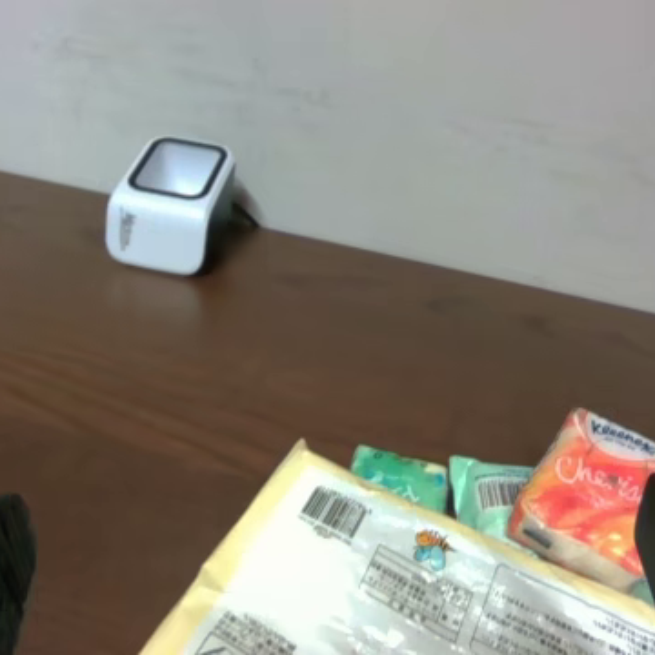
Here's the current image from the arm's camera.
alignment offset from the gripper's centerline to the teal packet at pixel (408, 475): Right 0.04 m, down 0.12 m
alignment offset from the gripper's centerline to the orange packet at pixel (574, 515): Right 0.10 m, down 0.10 m
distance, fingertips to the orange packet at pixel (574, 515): 0.18 m
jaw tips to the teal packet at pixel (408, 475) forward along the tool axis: 0.17 m
